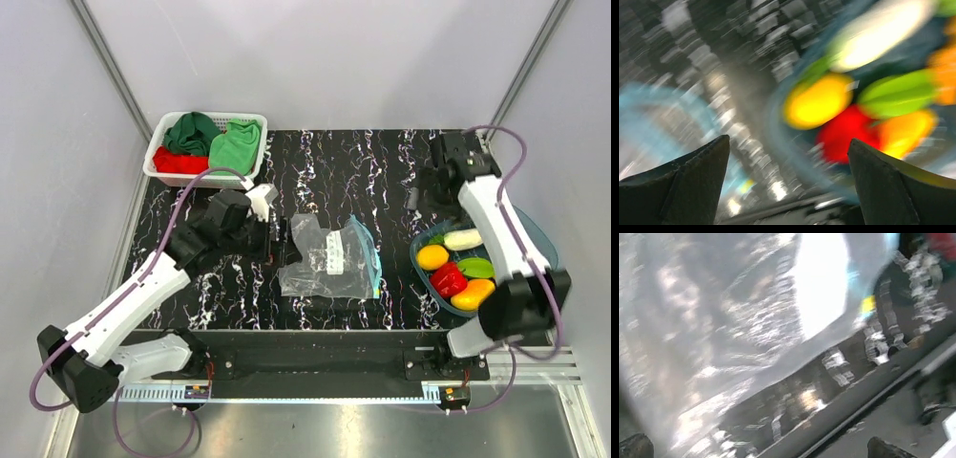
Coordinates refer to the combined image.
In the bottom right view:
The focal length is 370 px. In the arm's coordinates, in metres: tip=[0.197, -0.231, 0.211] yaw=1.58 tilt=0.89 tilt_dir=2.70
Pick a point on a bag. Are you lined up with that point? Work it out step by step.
Bag: pixel (718, 279)
Where the gripper would land, going straight down: (654, 398)
Error right in the image ≈ 0.058 m
Error up in the image ≈ 0.109 m
Image right, in the arm's axes = (cos(yaw), sin(yaw)) = (cos(1.58), sin(1.58)) = (-0.009, 1.000)
Image up, in the arm's axes = (-sin(yaw), cos(yaw)) = (-1.000, -0.009)
Move = error right × image right + error up × image up = 0.058 × (-0.009, 1.000) + 0.109 × (-1.000, -0.009) = (-0.110, 0.057) m
Target = tip + move = (0.197, -0.231) + (-0.110, 0.057) = (0.087, -0.174) m
Distance to move = √((-0.110)² + 0.057²) = 0.124 m
Lined up (within 0.02 m)? 0.124 ≥ 0.02, so no
